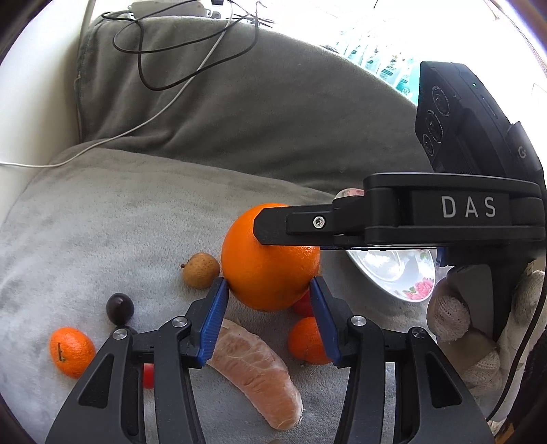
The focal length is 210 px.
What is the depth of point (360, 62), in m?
0.463
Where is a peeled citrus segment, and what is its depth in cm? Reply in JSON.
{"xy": [242, 356], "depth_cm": 11.3}
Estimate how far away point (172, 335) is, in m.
0.066
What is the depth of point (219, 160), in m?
0.286
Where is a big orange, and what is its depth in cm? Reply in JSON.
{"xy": [268, 278], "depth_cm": 10.6}
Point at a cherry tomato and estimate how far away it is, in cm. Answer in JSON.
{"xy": [303, 306], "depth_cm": 15.4}
